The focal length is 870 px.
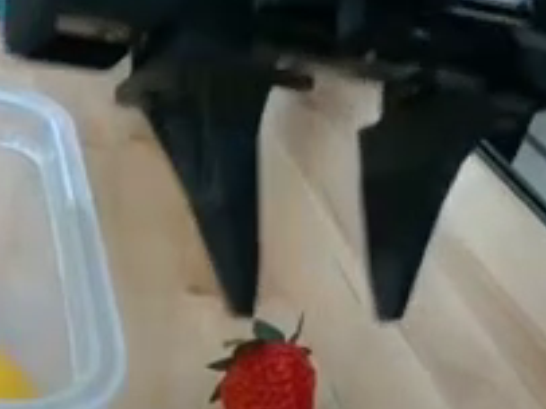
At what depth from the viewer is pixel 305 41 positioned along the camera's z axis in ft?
0.821

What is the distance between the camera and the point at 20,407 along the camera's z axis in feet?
0.643

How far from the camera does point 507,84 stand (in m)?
0.277

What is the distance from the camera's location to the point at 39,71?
0.513 metres

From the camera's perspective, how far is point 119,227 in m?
0.392

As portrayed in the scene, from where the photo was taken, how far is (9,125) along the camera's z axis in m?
0.313

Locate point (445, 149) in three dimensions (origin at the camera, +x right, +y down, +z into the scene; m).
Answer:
(0.052, -0.016, 0.266)

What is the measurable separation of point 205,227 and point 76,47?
6.0 centimetres

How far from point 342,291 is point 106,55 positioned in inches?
7.12

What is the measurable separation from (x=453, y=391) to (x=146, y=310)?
0.417 feet

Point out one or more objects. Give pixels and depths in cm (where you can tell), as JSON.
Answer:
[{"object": "clear square plastic tupperware", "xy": [47, 189]}, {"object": "small red strawberry", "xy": [267, 388], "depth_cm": 28.3}]

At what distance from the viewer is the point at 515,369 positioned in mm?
369

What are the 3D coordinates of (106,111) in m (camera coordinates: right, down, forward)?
(-0.091, -0.049, 0.491)

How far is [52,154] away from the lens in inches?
11.72

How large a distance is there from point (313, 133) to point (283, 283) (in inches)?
6.84
